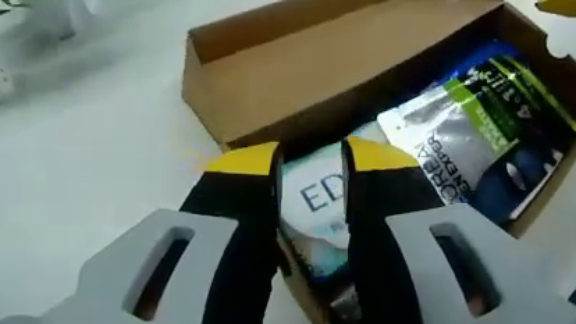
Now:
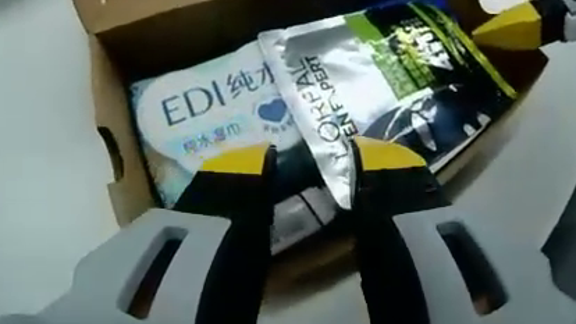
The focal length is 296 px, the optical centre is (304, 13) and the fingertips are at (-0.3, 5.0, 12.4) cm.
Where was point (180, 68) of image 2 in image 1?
[309, 153]
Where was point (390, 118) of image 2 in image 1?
[491, 171]
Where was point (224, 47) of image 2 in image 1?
[346, 127]
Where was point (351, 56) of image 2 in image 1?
[455, 122]
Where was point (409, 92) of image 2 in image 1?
[503, 146]
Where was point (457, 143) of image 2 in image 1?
[538, 181]
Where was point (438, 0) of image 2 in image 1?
[512, 50]
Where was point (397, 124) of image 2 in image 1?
[496, 175]
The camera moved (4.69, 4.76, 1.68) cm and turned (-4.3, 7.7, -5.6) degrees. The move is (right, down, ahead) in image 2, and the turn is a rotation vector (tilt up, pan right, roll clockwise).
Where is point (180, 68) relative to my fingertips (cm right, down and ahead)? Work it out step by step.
Same point in image 1: (309, 153)
Lens distortion: too large to triangulate
Depth by eye ~ 18.5 cm
Right of the camera ~ -8.4 cm
Down from the camera ~ 3.8 cm
Offset = (right, down, depth) - fingertips = (-8.4, 3.8, 18.5) - (-0.3, 5.0, 12.4) = (-8.1, -1.2, 6.1) cm
Between the fingers? no
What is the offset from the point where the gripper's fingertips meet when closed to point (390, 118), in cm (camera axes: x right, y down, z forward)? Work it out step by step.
Same point in image 1: (491, 171)
Lens distortion: too large to triangulate
Depth by eye ~ 15.6 cm
Right of the camera ~ 4.9 cm
Down from the camera ~ 6.0 cm
Offset = (right, down, depth) - fingertips = (4.9, 6.0, 15.6) - (-0.3, 5.0, 12.4) = (5.2, 1.0, 3.2) cm
Between the fingers? no
